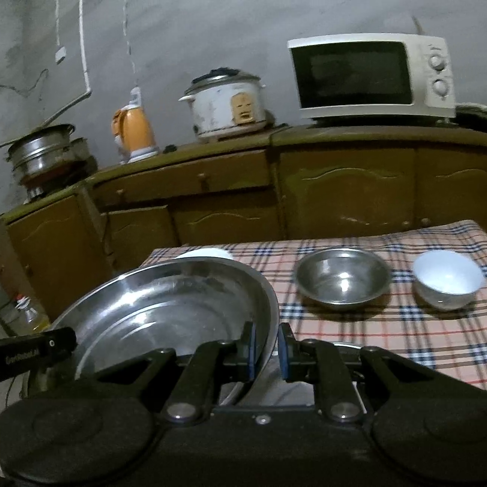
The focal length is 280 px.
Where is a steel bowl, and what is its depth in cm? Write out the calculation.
Pixel: (342, 275)
Edge pixels: (295, 281), (391, 277)
Span in pixels = √((391 - 295)² + (281 - 277)²) = 96 px
Actual span ≈ 15.9 cm
Distance = focal length × actual span / span in pixels = 280 × 15.9 / 96 = 46.4 cm
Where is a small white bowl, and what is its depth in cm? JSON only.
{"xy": [447, 279], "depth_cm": 41.1}
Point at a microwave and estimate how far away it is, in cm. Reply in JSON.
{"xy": [370, 74], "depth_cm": 58.8}
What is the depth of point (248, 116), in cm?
84.7
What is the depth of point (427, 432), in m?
0.042
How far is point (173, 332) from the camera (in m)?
0.204
